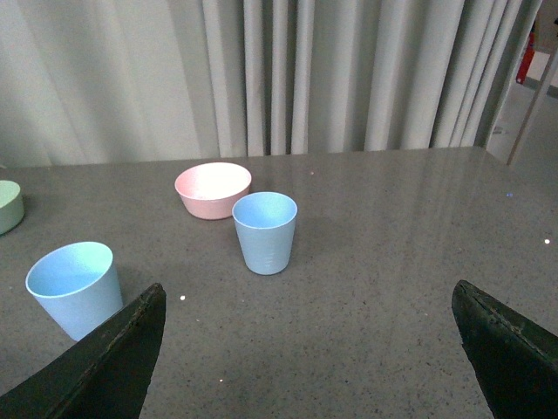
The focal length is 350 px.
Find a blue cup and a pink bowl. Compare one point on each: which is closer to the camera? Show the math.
Blue cup: at (264, 216), depth ≈ 45.0 cm
Pink bowl: at (210, 188), depth ≈ 59.5 cm
Compare the depths: 45.0 < 59.5
Answer: blue cup
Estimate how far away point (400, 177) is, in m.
0.640
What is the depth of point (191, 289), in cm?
41.2
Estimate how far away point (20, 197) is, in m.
0.540
